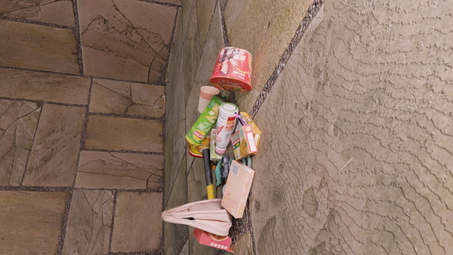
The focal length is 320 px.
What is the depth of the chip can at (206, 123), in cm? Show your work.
Opposite edges: (223, 97), (190, 143)
True span across the line of sight ≈ 22.4 cm
Span in the image = sqrt((223 - 190)^2 + (143 - 97)^2) = 57 px
Distance = focal length * true span / span in the image = 320 * 22.4 / 57 = 125.8 cm
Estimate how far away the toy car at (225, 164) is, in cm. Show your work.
Opposite edges: (225, 154), (224, 178)
True span across the line of sight ≈ 9.0 cm
Span in the image = sqrt((225 - 224)^2 + (178 - 154)^2) = 24 px
Distance = focal length * true span / span in the image = 320 * 9.0 / 24 = 120.0 cm
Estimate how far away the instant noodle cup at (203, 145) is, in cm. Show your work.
Opposite edges: (210, 131), (190, 154)
True span across the line of sight ≈ 13.4 cm
Span in the image = sqrt((210 - 190)^2 + (154 - 131)^2) = 30 px
Distance = focal length * true span / span in the image = 320 * 13.4 / 30 = 142.9 cm
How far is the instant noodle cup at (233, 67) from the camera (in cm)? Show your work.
Opposite edges: (230, 46), (230, 91)
True span across the line of sight ≈ 14.2 cm
Span in the image = 91 - 46 = 45 px
Distance = focal length * true span / span in the image = 320 * 14.2 / 45 = 101.0 cm
